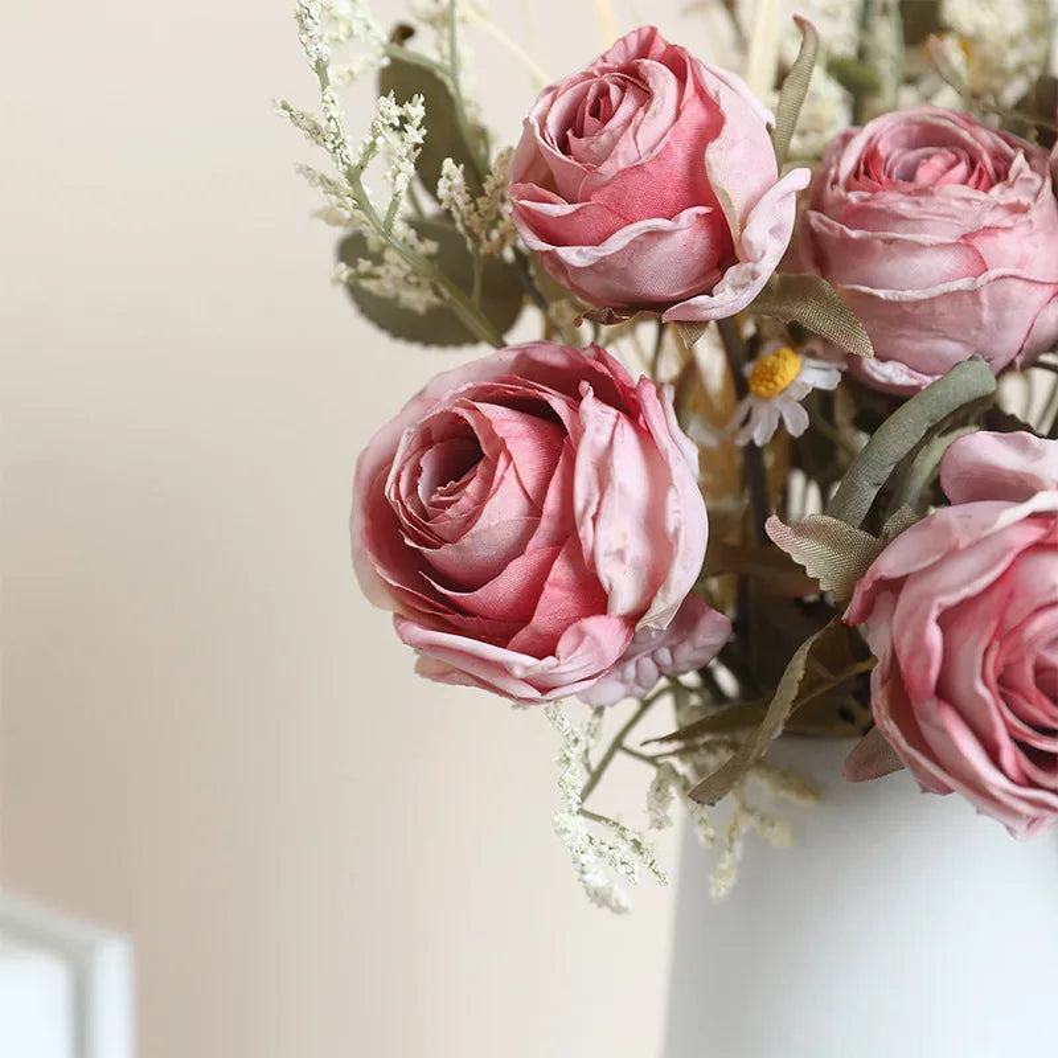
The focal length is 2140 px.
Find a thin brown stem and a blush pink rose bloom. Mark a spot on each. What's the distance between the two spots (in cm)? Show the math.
Thin brown stem: pixel (751, 447), depth ≈ 38.9 cm
Blush pink rose bloom: pixel (537, 528), depth ≈ 33.1 cm
Difference in the image plane ≈ 4.2 cm
Depth difference = 38.9 − 33.1 = 5.8 cm
Total distance = √(difference in the image plane² + depth difference²) = √(4.2² + 5.8²) = 7.2 cm
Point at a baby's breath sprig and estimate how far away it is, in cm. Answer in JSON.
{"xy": [667, 787], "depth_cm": 37.9}
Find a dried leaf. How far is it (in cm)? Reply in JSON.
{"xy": [787, 702], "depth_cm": 33.4}
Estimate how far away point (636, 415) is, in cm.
33.8
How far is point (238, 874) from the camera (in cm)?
54.0
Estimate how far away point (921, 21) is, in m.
0.443
